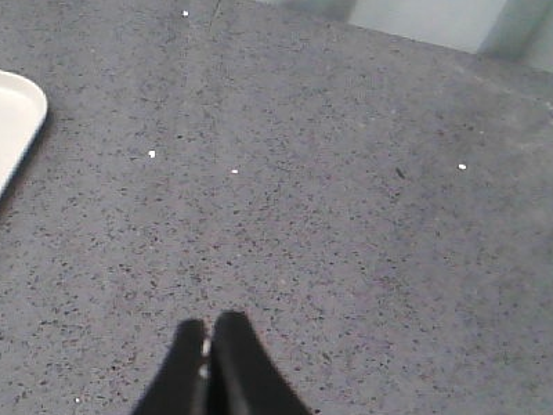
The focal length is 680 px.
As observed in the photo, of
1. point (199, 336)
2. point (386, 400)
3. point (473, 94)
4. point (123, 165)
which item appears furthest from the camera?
point (473, 94)

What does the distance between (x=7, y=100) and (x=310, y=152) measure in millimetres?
218

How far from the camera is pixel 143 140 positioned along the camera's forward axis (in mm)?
467

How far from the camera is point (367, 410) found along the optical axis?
370mm

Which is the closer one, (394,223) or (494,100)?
(394,223)

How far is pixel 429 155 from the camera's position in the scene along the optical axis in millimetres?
530

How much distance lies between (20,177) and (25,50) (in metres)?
0.137

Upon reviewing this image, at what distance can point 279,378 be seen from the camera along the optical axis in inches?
3.63

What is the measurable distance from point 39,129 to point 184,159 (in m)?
0.101

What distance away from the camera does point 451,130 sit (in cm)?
55.9

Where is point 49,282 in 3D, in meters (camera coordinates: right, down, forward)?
(-0.127, 0.042, 0.371)

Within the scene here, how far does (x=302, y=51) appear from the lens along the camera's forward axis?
58.8 cm

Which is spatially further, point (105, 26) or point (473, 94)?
point (473, 94)

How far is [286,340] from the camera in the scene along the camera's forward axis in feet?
1.267

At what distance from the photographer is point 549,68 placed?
0.678m

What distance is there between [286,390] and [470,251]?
0.402 m

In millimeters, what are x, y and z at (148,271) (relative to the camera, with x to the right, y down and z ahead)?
(-75, 38, 394)

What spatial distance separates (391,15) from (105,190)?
0.362 m

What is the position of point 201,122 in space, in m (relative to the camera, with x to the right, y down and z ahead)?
(-0.055, -0.062, 0.494)

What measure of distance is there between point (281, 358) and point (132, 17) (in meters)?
0.332

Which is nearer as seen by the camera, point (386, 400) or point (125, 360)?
point (125, 360)

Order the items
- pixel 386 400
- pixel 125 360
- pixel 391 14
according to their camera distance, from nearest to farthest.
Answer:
pixel 125 360
pixel 386 400
pixel 391 14

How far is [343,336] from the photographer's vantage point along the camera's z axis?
0.398 m
